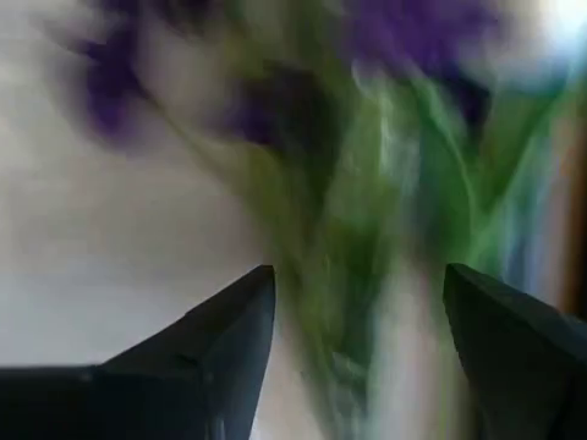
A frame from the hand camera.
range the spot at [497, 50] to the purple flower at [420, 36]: 29 mm.
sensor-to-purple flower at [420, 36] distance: 116 mm.
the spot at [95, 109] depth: 106 mm.
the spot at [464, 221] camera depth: 140 mm.
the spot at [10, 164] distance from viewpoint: 106 mm.
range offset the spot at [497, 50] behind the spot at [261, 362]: 35 mm.
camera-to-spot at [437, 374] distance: 164 mm.
